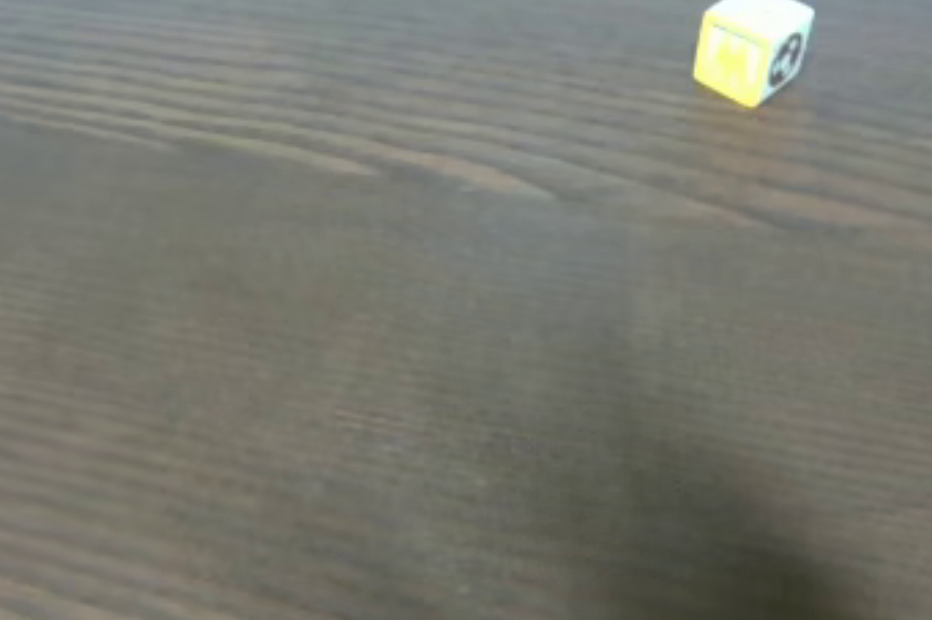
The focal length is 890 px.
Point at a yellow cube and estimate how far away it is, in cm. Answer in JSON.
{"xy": [758, 25], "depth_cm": 32.3}
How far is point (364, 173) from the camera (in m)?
0.313
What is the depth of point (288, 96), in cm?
33.8
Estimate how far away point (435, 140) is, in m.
0.324
